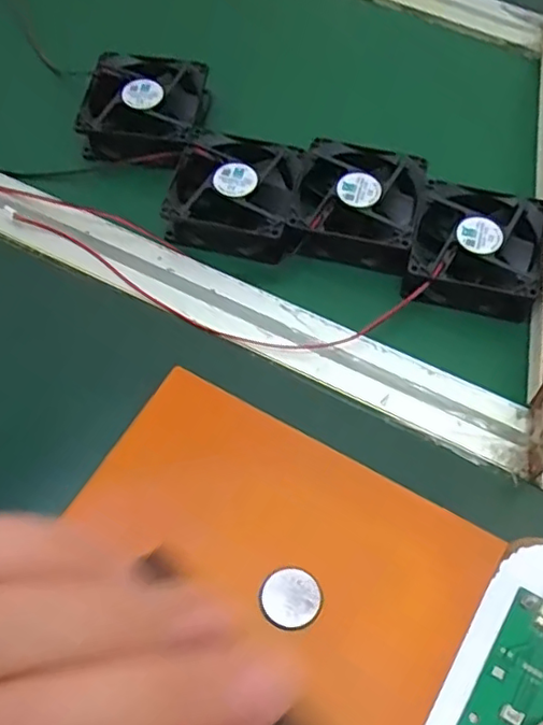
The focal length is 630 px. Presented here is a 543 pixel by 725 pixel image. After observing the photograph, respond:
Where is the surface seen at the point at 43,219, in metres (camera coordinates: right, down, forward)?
(-0.155, -0.094, 0.451)

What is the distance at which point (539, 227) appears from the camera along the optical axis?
42.4cm

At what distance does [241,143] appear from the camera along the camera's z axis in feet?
1.51

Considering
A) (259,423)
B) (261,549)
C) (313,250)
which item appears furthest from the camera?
(313,250)

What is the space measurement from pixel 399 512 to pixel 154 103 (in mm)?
330

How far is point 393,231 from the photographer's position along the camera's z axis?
0.42 metres

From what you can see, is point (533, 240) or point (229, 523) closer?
point (229, 523)

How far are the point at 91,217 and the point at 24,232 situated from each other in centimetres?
6.1

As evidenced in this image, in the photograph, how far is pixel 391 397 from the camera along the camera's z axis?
0.38 meters

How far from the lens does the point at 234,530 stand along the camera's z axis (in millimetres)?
323

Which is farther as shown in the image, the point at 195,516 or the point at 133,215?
the point at 133,215

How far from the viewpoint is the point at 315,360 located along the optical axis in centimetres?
38.7

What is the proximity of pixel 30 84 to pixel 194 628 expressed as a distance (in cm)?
96.1

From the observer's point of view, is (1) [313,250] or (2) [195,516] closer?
(2) [195,516]

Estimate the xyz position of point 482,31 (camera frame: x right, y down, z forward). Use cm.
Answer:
(16.9, -26.0, 55.4)

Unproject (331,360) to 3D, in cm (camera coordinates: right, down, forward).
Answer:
(3.7, 0.1, 38.9)

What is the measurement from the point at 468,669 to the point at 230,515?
13.9 cm

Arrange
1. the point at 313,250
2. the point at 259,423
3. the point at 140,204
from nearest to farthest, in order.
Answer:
the point at 259,423 → the point at 313,250 → the point at 140,204

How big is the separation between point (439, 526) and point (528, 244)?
0.20 meters

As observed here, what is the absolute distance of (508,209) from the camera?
1.413ft

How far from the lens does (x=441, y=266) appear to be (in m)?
0.40

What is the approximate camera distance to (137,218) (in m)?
0.51

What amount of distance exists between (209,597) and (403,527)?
0.22 metres
